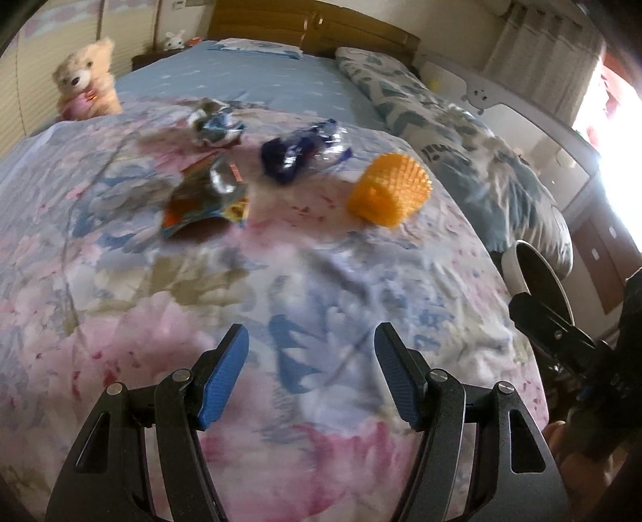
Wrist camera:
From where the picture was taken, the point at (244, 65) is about 0.88 meters away.
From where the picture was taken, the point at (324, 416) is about 0.12 meters away.
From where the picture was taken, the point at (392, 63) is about 1.38 meters away.
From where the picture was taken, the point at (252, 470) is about 0.09 meters away.
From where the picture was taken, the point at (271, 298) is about 0.16 meters away.
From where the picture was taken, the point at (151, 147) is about 0.22 meters away.
